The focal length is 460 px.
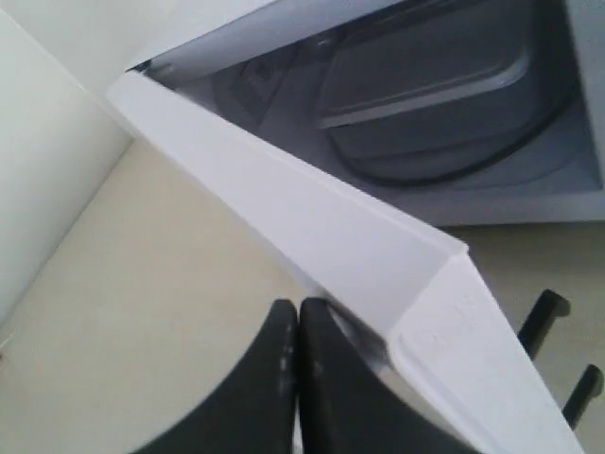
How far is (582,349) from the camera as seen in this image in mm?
322

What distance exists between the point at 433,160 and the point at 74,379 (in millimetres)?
512

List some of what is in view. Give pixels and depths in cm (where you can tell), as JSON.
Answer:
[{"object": "glass turntable", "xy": [455, 161]}, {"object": "white plastic container", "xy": [425, 65], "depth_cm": 42.1}]

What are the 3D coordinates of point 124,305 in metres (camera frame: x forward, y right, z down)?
(0.638, -0.240, 0.134)

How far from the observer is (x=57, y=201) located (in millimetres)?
908

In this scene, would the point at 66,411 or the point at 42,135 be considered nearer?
the point at 66,411

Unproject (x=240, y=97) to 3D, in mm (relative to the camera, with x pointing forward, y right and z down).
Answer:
(489, -63, -115)

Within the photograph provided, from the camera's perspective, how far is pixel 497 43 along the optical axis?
38.0cm

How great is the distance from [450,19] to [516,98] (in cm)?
10.3

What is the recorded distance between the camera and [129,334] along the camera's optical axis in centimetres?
58.9

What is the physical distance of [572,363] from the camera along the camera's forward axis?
0.320 m

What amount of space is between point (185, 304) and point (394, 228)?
1.614 feet

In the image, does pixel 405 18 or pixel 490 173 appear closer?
pixel 490 173

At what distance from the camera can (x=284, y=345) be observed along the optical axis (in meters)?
0.091

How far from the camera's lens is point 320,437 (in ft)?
0.216

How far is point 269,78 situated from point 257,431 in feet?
1.640

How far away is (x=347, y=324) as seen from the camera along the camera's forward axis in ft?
0.371

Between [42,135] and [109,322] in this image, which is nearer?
[109,322]
